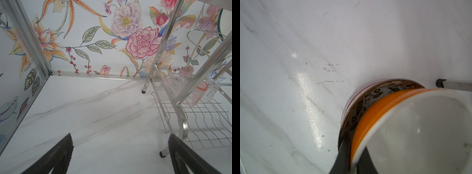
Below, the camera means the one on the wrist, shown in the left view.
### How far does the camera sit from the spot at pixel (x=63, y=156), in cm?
About 8.5 cm.

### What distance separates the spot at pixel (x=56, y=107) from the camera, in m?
About 0.358 m.

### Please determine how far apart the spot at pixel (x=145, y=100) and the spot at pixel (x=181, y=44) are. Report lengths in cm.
About 29.9 cm.

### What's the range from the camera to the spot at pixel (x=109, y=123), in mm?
About 340 mm.

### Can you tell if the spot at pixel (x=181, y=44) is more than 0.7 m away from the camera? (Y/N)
N.

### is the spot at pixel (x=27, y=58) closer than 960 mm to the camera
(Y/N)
Y.

